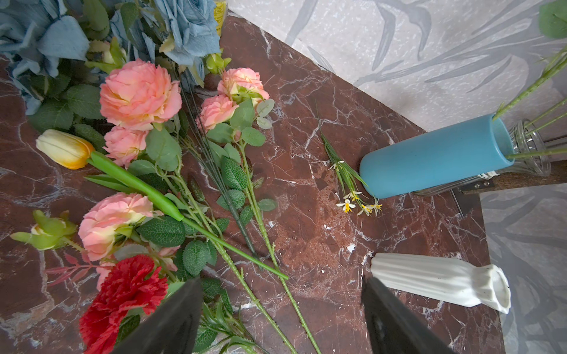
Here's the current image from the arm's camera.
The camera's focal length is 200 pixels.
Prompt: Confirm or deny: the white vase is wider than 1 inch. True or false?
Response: True.

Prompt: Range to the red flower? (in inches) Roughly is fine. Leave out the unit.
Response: 6

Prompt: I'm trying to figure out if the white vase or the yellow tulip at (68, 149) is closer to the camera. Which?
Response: yellow tulip

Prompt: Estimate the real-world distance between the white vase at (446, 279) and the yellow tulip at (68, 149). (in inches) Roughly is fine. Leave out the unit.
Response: 19

